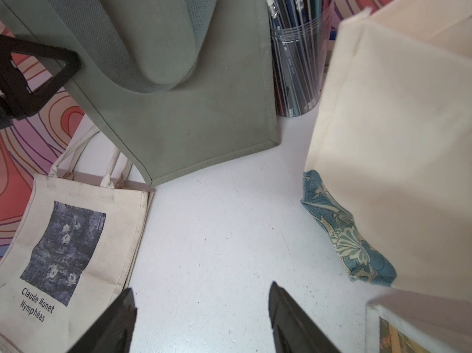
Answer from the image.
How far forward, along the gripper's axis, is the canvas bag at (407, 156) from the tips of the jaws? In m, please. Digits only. 0.042
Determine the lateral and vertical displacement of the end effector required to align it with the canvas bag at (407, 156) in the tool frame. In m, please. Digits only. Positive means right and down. 0.107, -0.051
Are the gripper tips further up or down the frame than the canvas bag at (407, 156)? down
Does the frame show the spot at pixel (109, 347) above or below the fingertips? below
